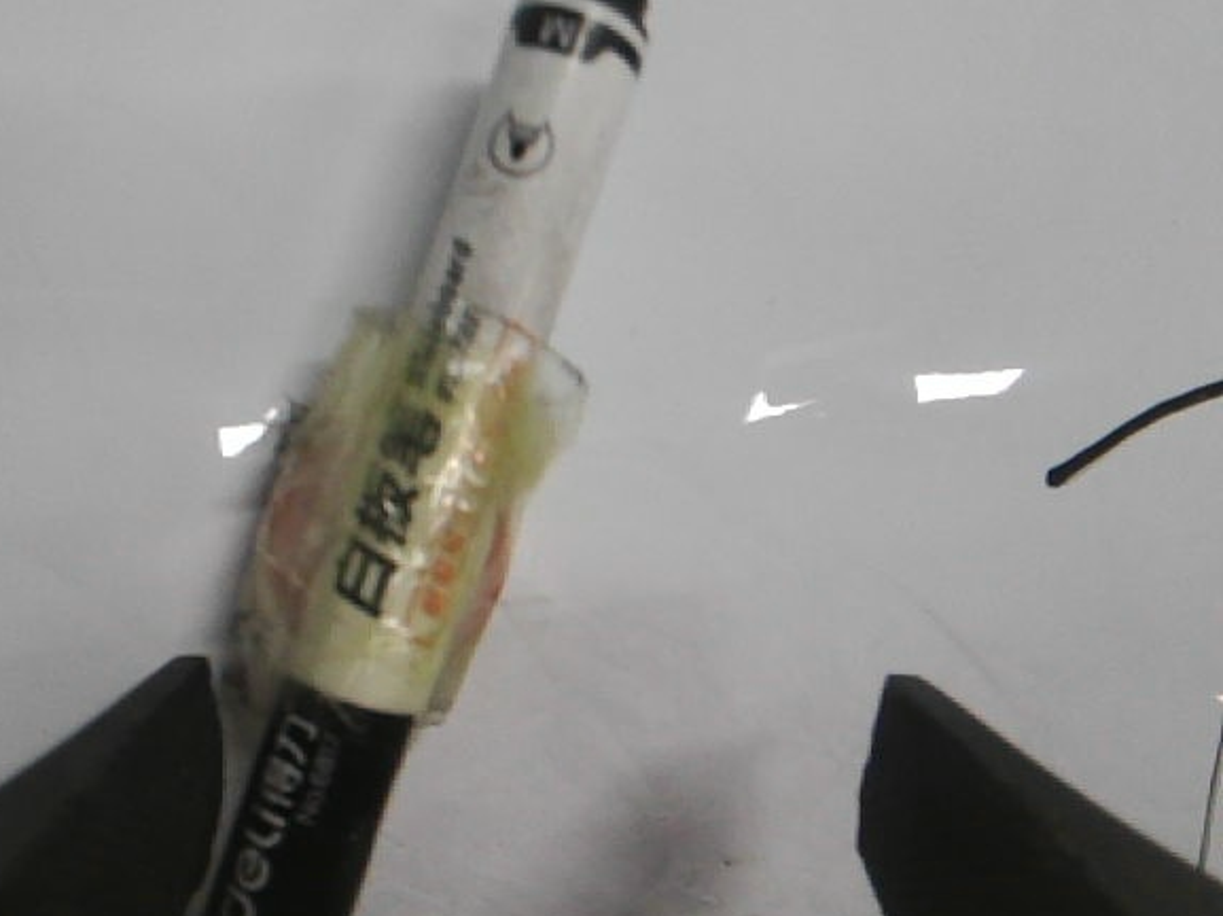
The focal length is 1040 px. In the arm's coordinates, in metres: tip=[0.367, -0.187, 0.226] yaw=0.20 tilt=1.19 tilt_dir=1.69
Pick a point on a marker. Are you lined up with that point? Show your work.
Marker: at (371, 613)
Where the gripper would land if lowered vertically: (485, 875)
Offset right in the image ≈ -0.021 m
Offset up in the image ≈ 0.001 m
Image right, in the arm's axes = (cos(yaw), sin(yaw)) = (cos(0.20), sin(0.20)) = (0.980, 0.199)
Image up, in the arm's axes = (-sin(yaw), cos(yaw)) = (-0.199, 0.980)
Move = offset right · image right + offset up · image up = -0.021 · (0.980, 0.199) + 0.001 · (-0.199, 0.980) = (-0.021, -0.003) m
Target = tip + move = (0.367, -0.187) + (-0.021, -0.003) = (0.346, -0.190) m
Distance to move = √((-0.021)² + (-0.003)²) = 0.021 m
Lined up (within 0.02 m)? 0.021 ≥ 0.02, so no
